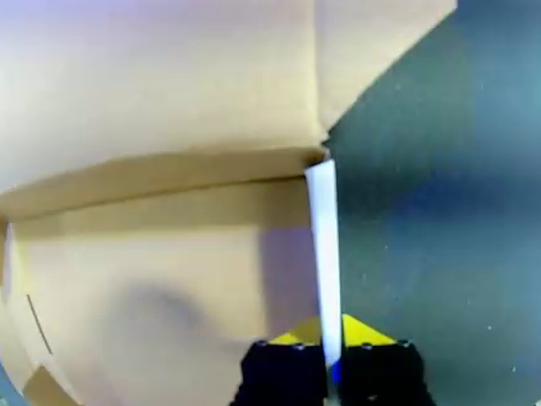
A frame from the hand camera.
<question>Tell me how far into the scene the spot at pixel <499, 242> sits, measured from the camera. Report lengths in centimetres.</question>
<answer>9.6 cm</answer>
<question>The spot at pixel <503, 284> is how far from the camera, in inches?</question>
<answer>3.8 in</answer>
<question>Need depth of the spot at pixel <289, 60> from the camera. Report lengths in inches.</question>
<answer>3.8 in</answer>
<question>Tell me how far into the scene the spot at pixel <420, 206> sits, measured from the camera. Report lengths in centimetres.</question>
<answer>9.8 cm</answer>
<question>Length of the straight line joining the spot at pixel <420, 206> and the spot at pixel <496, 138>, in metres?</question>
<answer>0.057 m</answer>
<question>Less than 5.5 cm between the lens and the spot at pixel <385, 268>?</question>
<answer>no</answer>
